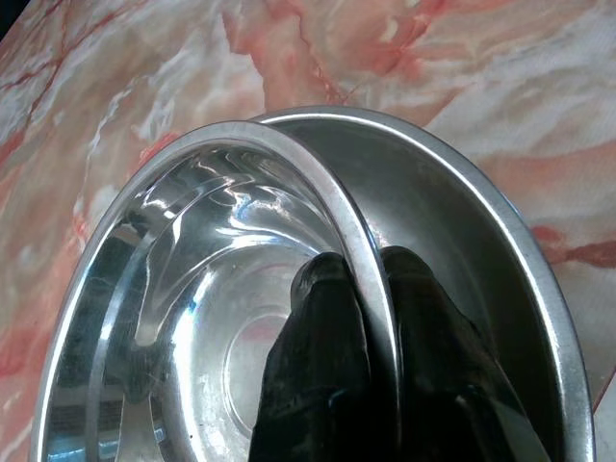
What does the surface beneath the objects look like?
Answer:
It has a marble-like pattern in pinkish-red, cream and grey tones.
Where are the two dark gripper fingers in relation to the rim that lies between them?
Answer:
One finger is on the inner side of the rim and the other is on its outer side.
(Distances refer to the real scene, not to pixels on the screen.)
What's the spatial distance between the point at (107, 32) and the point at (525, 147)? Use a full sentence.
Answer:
The distance of the point at (107, 32) from the point at (525, 147) is about 0.362 m.
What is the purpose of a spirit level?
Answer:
A spirit level is used to check whether a surface is horizontal or vertical.
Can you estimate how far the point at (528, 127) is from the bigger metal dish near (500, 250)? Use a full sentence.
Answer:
From the bigger metal dish near (500, 250) to the point at (528, 127) it is 0.060 m.
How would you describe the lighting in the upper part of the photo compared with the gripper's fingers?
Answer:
The upper part is fairly well lit, whereas the gripper's fingers appear very dark.
